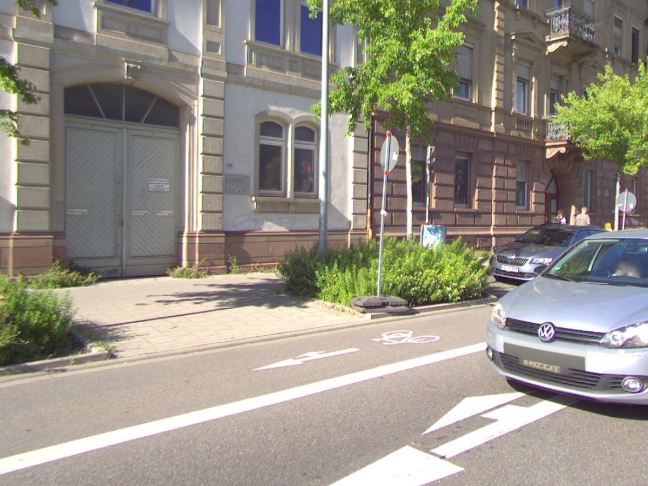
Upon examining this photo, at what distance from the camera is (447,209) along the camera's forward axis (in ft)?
57.9

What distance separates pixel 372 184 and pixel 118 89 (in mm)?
7078

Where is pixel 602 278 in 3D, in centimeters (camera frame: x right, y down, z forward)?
(260, 32, 489)

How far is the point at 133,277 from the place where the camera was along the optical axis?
11734 millimetres

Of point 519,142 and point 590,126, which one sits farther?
point 519,142

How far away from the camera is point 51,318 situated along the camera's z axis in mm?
6345

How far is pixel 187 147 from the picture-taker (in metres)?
12.2

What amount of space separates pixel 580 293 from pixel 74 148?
1016 centimetres

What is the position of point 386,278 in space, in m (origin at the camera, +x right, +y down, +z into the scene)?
(1.09, 0.59, 9.23)

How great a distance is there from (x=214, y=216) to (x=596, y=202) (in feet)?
62.7

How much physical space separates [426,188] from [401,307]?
9.25 meters

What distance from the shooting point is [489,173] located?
19032 mm

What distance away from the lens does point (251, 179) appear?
1316 centimetres

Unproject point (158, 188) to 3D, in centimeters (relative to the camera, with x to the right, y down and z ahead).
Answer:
(-373, -118, 1228)

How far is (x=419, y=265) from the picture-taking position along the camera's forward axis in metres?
9.68

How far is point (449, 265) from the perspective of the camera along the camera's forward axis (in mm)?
9843

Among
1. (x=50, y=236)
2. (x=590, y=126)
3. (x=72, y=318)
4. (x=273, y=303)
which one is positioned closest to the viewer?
(x=72, y=318)

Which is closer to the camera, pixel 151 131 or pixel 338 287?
pixel 338 287

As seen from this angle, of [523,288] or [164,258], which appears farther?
[164,258]

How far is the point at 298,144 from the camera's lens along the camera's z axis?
14.2 meters

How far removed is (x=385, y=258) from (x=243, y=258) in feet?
15.4

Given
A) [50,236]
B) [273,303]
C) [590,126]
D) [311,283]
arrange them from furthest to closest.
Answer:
[590,126], [50,236], [311,283], [273,303]

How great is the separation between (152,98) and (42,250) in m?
3.90
